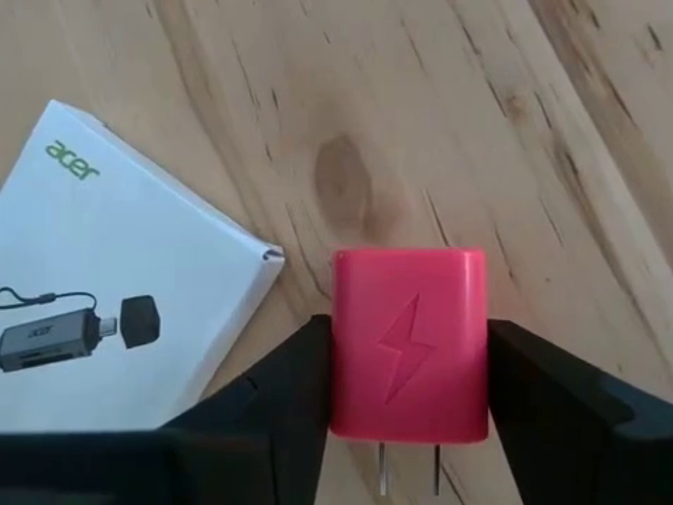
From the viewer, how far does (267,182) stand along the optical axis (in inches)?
5.34

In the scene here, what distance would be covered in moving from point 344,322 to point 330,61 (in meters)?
0.079

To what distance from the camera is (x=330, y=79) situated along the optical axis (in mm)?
132

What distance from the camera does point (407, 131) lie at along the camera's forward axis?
4.90 inches

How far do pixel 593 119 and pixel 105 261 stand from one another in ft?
0.445

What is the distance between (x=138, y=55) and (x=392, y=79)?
85 millimetres

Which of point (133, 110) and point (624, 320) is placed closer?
point (624, 320)

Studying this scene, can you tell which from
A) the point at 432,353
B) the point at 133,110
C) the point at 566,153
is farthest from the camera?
the point at 133,110

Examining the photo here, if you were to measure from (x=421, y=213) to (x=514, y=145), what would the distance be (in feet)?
0.098

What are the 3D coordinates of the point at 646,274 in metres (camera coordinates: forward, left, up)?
(0.105, -0.075, -0.005)

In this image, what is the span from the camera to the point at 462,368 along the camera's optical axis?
0.088 meters

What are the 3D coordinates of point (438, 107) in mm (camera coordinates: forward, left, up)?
(122, -28, 39)

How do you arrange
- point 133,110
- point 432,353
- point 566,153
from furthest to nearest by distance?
point 133,110
point 566,153
point 432,353

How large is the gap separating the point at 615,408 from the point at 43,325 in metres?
0.144

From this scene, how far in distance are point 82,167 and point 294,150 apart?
6.0 cm

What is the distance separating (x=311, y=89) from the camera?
0.133 meters

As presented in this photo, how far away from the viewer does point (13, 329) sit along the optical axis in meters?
0.139

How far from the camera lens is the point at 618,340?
106 mm

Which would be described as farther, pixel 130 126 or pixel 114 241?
pixel 130 126

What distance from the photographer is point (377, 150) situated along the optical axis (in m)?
0.127

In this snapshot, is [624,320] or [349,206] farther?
[349,206]

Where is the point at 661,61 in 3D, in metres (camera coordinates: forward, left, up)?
(0.106, -0.080, 0.047)

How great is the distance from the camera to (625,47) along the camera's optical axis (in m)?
0.109
